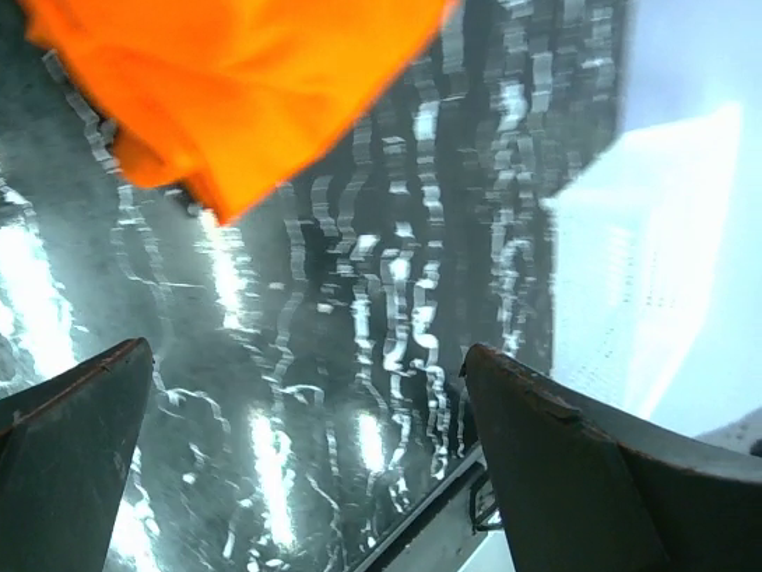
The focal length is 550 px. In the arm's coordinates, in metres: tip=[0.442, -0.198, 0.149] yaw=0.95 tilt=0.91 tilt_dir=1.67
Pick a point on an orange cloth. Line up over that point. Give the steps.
Orange cloth: pixel (232, 53)
Where the gripper would land: (89, 245)
Gap right in the picture ~ 0.049 m
Gap up in the picture ~ 0.082 m
Picture right, in the arm's axes = (cos(yaw), sin(yaw)) = (cos(0.95), sin(0.95)) = (0.582, 0.813)
Picture up, in the arm's axes = (-sin(yaw), cos(yaw)) = (-0.813, 0.582)
Move = gap right * picture right + gap up * picture up = 0.049 * (0.582, 0.813) + 0.082 * (-0.813, 0.582) = (-0.038, 0.088) m
New position = tip + move = (0.442, -0.198) + (-0.038, 0.088) = (0.404, -0.110) m
Length of the move = sqrt((-0.038)**2 + 0.088**2) = 0.096 m
Already lined up (within 0.02 m)? 0.096 >= 0.02, so no
